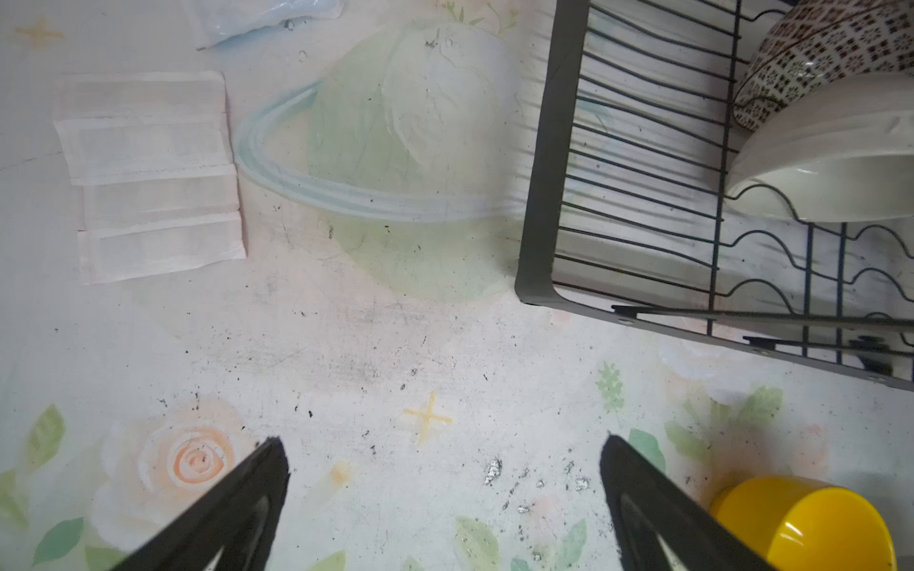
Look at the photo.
> If the plastic bag located at [226, 22] stays put, which way does the yellow bowl located at [776, 506] go to reach it, right or left?
Left
> Direction in the image for moving the yellow bowl located at [776, 506] to the plastic bag located at [226, 22]? Answer up or down.
Up
> Would the gripper fingertips undershoot the yellow bowl located at [776, 506] given a forward move of 100 mm? Answer yes or no.
No
